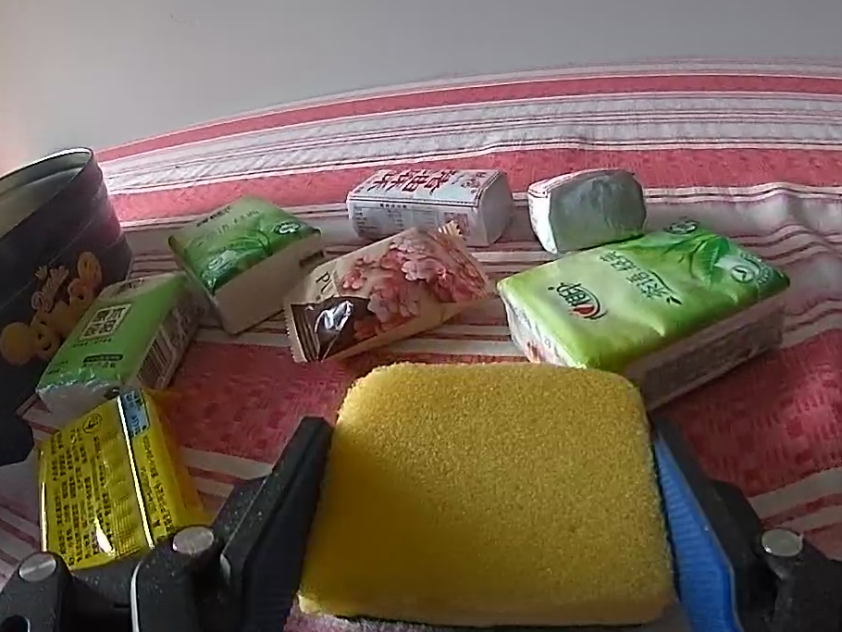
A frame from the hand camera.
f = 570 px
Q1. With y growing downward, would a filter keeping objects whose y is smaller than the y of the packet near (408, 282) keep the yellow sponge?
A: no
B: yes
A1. A

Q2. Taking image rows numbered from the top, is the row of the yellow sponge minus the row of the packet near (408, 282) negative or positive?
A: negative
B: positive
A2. B

